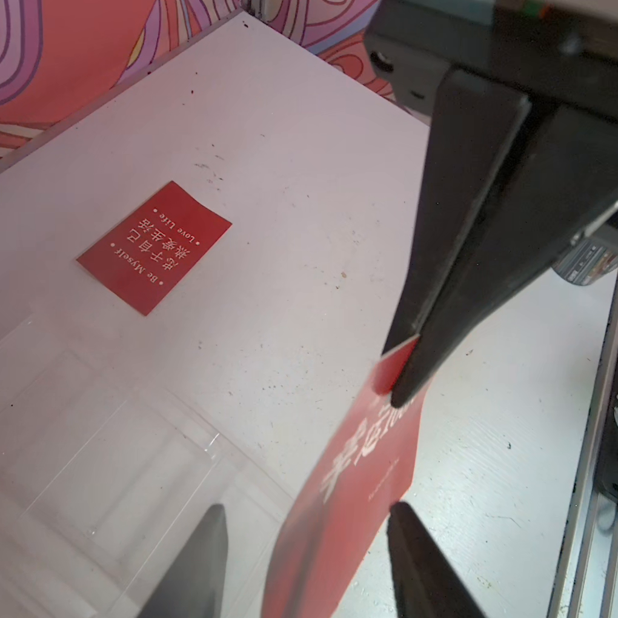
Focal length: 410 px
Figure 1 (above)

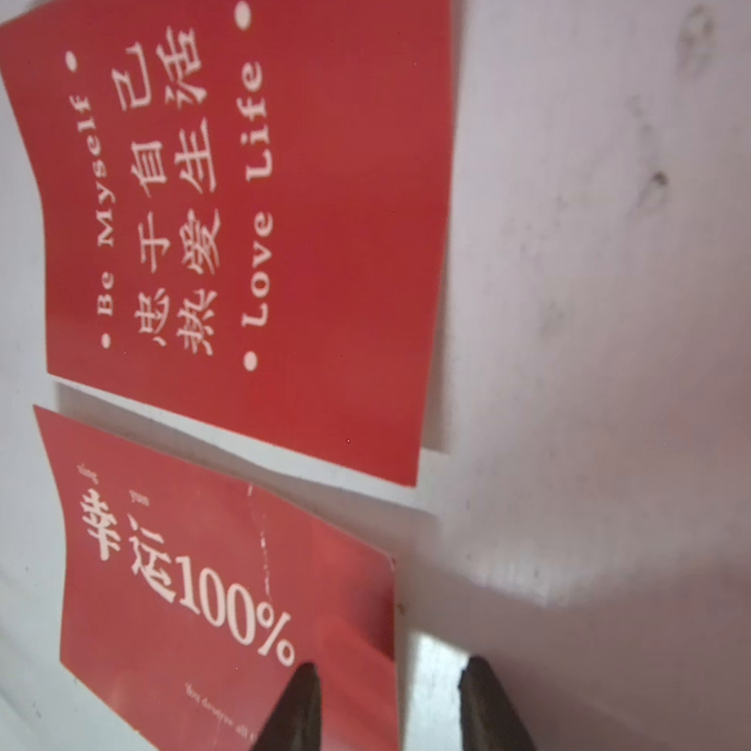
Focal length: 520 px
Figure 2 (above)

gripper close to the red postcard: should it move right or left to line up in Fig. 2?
Left.

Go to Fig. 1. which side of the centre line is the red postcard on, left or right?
Left.

